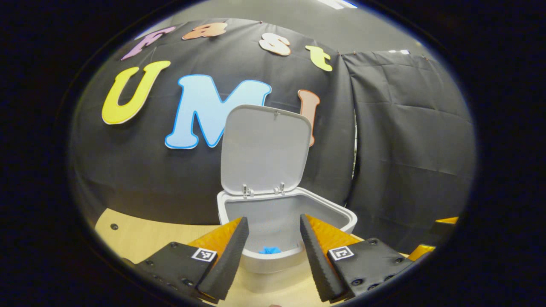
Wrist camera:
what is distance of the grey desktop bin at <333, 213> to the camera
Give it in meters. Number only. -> 0.213
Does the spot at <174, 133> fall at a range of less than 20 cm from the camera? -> no
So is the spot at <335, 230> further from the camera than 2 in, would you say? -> yes
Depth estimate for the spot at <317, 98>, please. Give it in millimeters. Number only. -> 684
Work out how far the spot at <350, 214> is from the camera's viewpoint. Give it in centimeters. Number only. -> 18.7
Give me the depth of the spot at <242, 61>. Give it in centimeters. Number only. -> 44.9
